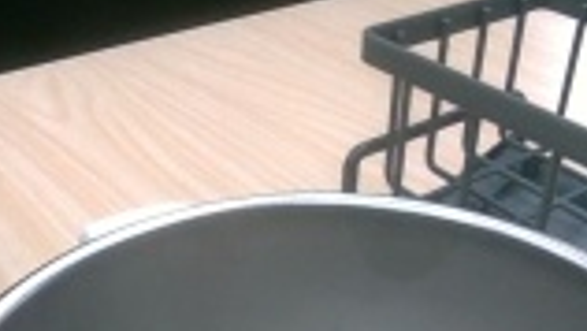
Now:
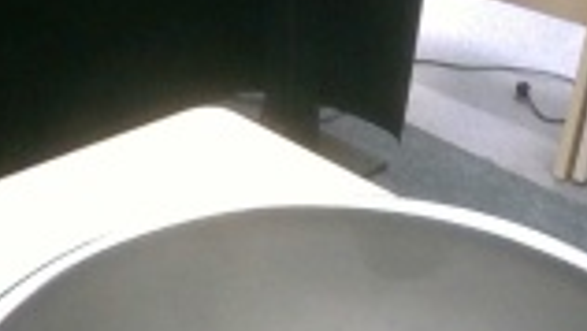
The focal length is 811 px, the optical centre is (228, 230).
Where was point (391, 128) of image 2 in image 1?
hidden
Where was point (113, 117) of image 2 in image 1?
hidden
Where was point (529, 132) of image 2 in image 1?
out of view
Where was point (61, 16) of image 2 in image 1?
out of view
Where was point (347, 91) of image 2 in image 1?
hidden
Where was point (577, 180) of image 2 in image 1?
out of view
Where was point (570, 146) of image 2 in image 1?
out of view
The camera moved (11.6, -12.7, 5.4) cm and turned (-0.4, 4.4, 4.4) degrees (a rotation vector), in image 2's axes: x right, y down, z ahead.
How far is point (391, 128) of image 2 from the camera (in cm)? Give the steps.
Match in image 1: hidden, so can't triangulate
Depth: about 158.3 cm
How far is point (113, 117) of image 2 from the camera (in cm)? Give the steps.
Match in image 1: hidden, so can't triangulate
Depth: about 123.1 cm
